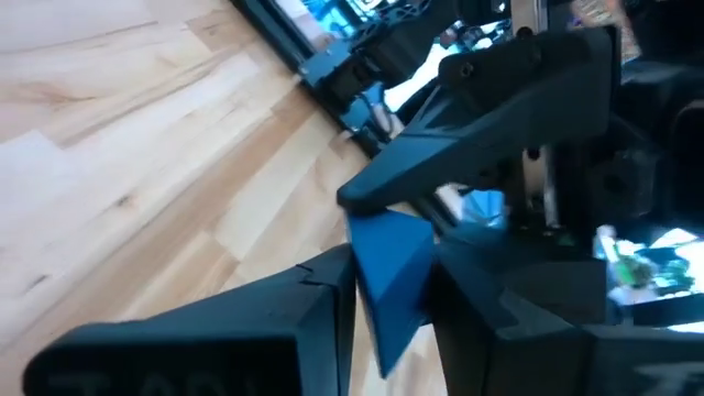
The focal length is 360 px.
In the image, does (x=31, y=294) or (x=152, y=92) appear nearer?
(x=31, y=294)

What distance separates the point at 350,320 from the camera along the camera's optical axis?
0.286 feet

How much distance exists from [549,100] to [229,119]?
35.0cm

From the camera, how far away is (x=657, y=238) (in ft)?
0.458

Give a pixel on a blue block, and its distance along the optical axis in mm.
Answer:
(391, 264), 89 mm

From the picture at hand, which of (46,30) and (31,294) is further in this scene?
(46,30)

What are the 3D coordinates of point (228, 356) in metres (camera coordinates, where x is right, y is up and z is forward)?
(-0.013, -0.015, 0.035)

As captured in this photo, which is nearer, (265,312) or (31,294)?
(265,312)

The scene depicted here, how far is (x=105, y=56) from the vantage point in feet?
1.023

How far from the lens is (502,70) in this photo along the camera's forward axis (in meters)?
0.120

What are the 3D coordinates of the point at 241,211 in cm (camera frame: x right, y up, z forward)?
(-11.1, -1.0, 34.7)

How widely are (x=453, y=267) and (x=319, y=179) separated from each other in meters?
0.377

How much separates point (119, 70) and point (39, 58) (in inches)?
2.18

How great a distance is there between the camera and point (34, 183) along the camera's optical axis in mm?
236

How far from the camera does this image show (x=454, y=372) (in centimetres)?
7.9

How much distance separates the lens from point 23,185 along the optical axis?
0.758 ft

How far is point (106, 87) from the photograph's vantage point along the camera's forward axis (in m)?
0.301

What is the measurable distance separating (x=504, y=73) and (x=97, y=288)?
27.1 cm
